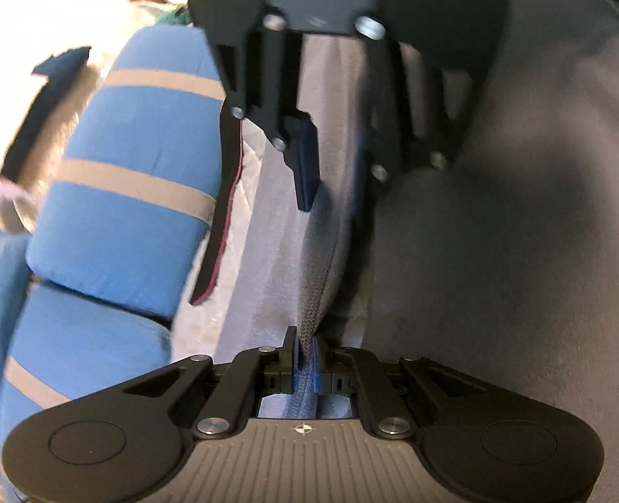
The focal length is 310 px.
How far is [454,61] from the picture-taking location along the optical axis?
0.279 feet

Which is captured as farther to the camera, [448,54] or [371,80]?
[371,80]

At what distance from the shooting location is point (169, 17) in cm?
50.3

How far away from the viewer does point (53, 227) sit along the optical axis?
0.38m

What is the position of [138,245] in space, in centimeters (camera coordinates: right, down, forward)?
(-26.1, -1.2, 41.9)

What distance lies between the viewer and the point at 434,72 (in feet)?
0.32

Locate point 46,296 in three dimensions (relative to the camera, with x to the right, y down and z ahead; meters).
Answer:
(-0.449, 0.072, 0.379)

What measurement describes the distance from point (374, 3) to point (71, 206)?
1.688 ft

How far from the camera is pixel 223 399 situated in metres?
0.07

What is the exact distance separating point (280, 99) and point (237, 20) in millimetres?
45

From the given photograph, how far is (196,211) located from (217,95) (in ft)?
0.72

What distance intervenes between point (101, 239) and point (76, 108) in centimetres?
35.3

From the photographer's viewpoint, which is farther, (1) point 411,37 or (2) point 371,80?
(2) point 371,80

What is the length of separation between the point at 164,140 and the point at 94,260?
0.737ft

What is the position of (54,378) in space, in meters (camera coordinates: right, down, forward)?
(-0.397, 0.193, 0.324)

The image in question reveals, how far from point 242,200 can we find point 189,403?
33.9 centimetres

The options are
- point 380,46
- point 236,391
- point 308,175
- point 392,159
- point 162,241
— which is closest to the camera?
point 236,391

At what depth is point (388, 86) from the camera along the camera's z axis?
10.7 cm

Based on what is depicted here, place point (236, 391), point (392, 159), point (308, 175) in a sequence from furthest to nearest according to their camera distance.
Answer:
1. point (308, 175)
2. point (392, 159)
3. point (236, 391)

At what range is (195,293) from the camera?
384 mm

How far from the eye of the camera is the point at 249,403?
69 mm

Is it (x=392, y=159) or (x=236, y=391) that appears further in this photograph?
(x=392, y=159)

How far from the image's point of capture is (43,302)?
14.62 inches
